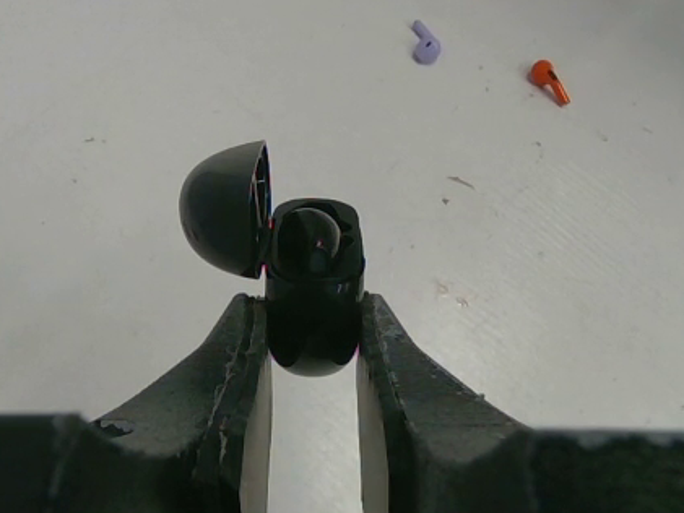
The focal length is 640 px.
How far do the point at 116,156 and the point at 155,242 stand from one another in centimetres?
6.0

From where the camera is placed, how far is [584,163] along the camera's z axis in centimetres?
38.4

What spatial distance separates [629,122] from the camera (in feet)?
1.307

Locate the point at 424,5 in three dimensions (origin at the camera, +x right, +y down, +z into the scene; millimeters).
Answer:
(55, -168, 421)

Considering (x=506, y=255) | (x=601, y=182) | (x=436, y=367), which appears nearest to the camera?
(x=436, y=367)

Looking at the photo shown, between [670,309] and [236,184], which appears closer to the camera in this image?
[236,184]

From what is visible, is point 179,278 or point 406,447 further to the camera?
point 179,278

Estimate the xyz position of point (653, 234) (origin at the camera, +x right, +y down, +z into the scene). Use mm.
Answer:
(178, -13, 370)

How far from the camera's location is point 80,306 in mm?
325

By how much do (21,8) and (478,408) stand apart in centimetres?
42.2

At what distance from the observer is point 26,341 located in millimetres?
316

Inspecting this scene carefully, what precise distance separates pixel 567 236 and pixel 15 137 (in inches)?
12.69

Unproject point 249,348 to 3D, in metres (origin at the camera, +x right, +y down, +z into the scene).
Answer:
(-0.016, 0.015, 0.107)

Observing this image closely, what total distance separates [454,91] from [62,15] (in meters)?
0.254

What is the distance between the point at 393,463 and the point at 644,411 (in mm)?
311

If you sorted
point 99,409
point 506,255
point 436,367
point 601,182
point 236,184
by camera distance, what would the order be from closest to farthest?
point 436,367, point 236,184, point 99,409, point 506,255, point 601,182

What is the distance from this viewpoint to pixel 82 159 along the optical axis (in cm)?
35.7

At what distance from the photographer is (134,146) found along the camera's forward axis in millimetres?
363

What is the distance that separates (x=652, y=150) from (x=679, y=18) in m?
0.115

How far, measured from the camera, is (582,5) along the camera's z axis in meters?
0.432

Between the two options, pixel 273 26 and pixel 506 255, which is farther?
pixel 273 26

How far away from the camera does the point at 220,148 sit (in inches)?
14.44

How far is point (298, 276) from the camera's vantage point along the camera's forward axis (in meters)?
0.122
